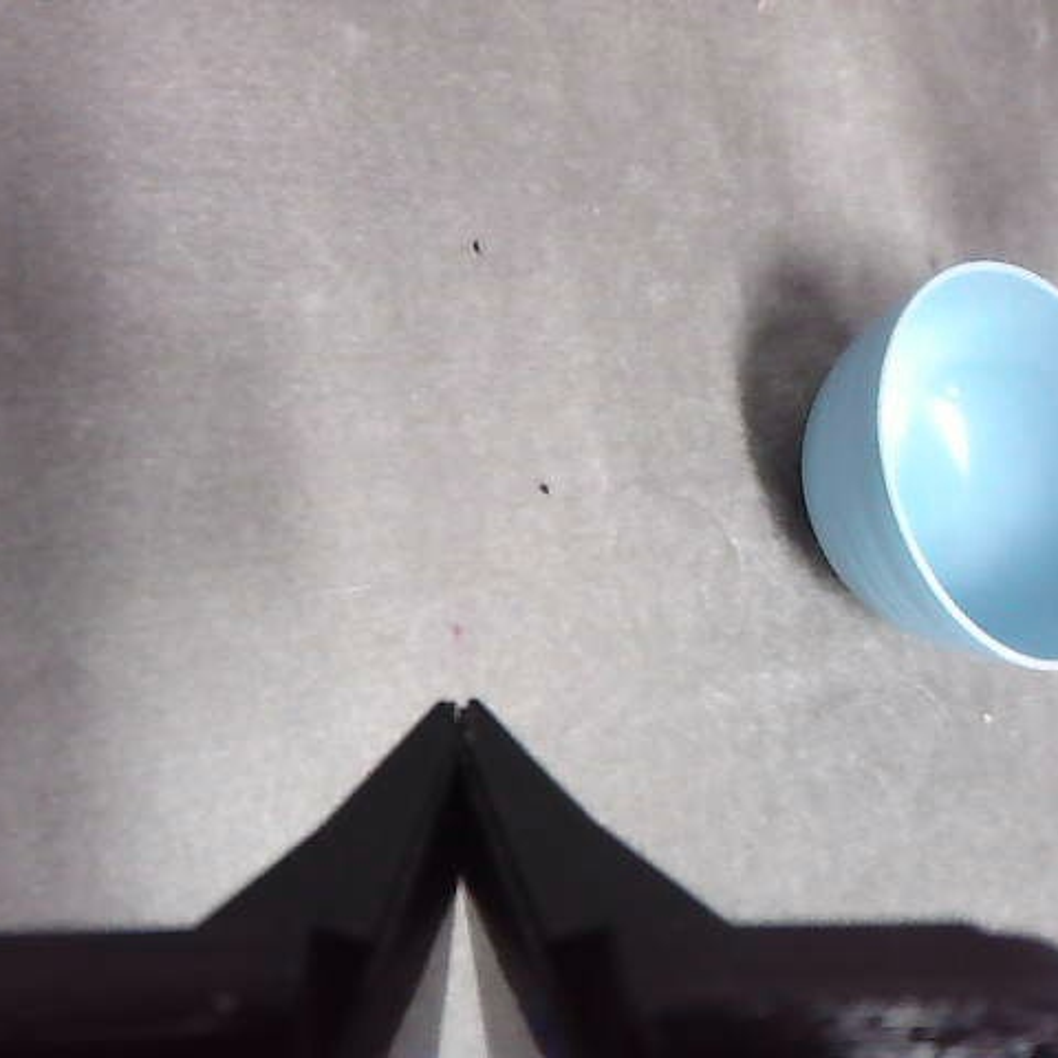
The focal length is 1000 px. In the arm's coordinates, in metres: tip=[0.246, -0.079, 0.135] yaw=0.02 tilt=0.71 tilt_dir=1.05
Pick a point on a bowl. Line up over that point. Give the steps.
Bowl: pixel (981, 463)
Going straight down, the gripper lands at: (244, 772)
Gap right in the image ≈ 0.244 m
Gap up in the image ≈ 0.102 m
Image right, in the arm's axes = (cos(yaw), sin(yaw)) = (cos(0.02), sin(0.02)) = (1.000, 0.020)
Image up, in the arm's axes = (-sin(yaw), cos(yaw)) = (-0.020, 1.000)
Move = gap right × image right + gap up × image up = 0.244 × (1.000, 0.020) + 0.102 × (-0.020, 1.000) = (0.242, 0.107) m
Target = tip + move = (0.246, -0.079) + (0.242, 0.107) = (0.488, 0.028) m
Distance to move = √(0.242² + 0.107²) = 0.265 m
Lined up before moving (within 0.02 m)? 0.265 ≥ 0.02, so no
